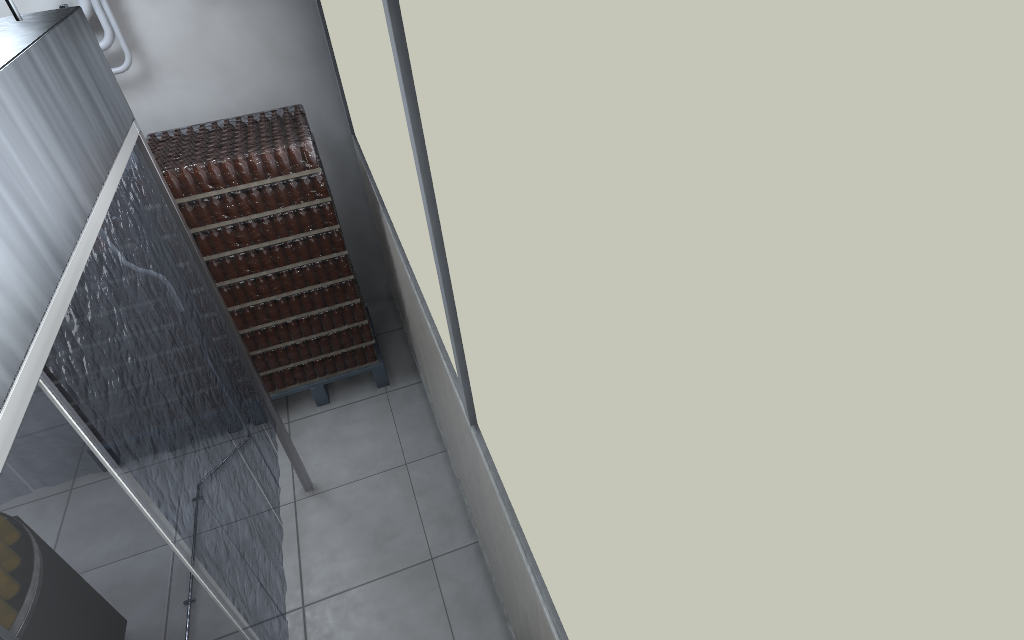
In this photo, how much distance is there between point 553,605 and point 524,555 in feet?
0.479

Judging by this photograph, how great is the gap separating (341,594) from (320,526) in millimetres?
405

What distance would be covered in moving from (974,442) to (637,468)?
13.09 inches

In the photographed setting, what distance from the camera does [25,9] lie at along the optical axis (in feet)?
9.576

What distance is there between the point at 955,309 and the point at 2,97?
156.4cm

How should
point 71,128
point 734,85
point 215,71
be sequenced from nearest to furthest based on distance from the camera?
point 734,85 < point 71,128 < point 215,71

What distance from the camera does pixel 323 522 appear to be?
3038 mm

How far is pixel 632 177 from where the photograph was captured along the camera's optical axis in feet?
1.238

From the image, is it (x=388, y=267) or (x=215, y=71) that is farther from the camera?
(x=388, y=267)

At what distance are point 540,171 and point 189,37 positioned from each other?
11.403 feet

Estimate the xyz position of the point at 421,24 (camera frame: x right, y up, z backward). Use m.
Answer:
(-0.129, 0.420, -0.851)

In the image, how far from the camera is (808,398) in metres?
0.275

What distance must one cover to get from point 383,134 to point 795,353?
173.3 cm

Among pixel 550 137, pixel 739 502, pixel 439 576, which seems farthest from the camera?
pixel 439 576

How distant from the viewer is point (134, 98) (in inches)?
129.07

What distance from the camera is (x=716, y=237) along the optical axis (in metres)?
0.309

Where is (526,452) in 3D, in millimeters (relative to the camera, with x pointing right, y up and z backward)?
(25, -224, -1013)

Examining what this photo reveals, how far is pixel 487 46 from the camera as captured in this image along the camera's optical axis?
1.925ft

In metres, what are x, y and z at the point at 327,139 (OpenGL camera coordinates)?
(-1.155, 1.130, -3.747)

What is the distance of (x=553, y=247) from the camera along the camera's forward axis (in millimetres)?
567

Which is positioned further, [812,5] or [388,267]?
[388,267]

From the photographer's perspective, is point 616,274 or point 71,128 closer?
point 616,274

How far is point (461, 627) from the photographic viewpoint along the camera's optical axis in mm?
2566
